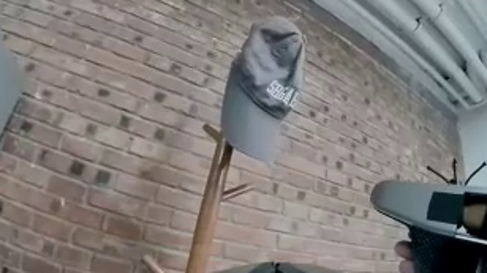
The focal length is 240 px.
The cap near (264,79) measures 114 millimeters across.
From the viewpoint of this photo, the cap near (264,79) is 365 millimeters away.
